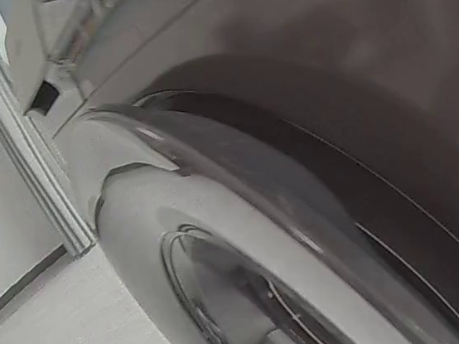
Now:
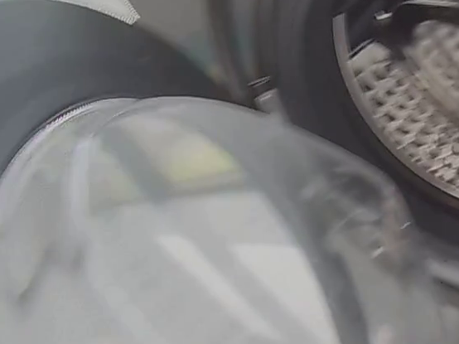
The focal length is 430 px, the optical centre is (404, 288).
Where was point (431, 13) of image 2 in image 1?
hidden
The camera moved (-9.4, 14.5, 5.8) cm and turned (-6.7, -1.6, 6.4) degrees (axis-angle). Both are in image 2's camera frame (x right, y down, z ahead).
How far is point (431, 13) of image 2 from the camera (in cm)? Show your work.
Same point in image 1: hidden, so can't triangulate
Estimated depth ≈ 51.8 cm
